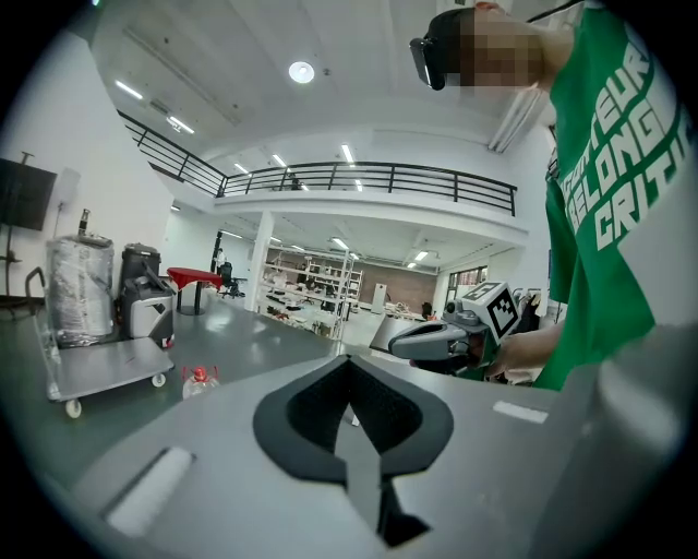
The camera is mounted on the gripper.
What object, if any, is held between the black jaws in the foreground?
Nothing

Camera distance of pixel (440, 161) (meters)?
3.25 metres

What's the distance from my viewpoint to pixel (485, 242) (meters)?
3.23 metres

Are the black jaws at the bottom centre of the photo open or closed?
Closed at the tips

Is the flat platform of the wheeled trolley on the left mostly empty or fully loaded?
Mostly empty

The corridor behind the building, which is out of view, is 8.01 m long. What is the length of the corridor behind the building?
8.01 m

